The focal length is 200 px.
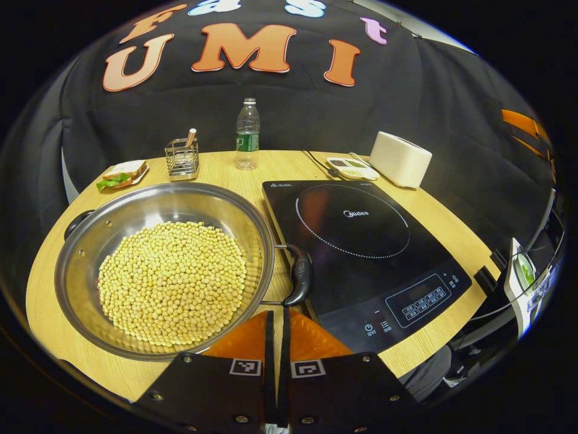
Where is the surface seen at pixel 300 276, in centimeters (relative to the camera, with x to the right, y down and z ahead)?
(1.2, 6.5, 17.6)

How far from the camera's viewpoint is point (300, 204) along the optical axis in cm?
30.0

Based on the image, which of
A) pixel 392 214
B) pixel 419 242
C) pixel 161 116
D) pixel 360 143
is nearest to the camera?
pixel 419 242

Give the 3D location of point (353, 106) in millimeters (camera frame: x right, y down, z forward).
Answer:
(290, -544, 683)

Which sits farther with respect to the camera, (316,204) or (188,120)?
(188,120)

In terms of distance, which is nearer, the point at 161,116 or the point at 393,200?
the point at 393,200

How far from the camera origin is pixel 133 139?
0.524 m

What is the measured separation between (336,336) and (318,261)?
0.315 ft

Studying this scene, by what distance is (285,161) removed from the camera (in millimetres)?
606

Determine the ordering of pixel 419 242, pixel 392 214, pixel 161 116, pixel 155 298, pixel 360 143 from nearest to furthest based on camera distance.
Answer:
pixel 155 298, pixel 419 242, pixel 392 214, pixel 161 116, pixel 360 143

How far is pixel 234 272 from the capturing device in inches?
8.57

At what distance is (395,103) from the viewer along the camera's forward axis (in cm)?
67.9

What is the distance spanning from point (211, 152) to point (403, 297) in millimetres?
776

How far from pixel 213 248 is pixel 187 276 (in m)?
0.059

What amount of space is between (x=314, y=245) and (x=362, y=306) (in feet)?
0.328

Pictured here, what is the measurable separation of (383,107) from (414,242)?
0.814 metres

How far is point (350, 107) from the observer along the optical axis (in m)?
0.684

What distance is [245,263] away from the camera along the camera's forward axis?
23.1 centimetres

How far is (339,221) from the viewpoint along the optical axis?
10.80 inches

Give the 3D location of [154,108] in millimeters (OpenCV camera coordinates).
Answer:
(-495, -475, 480)

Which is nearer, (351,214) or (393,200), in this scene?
(351,214)

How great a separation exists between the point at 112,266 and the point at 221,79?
727 millimetres

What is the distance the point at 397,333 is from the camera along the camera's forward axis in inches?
5.33
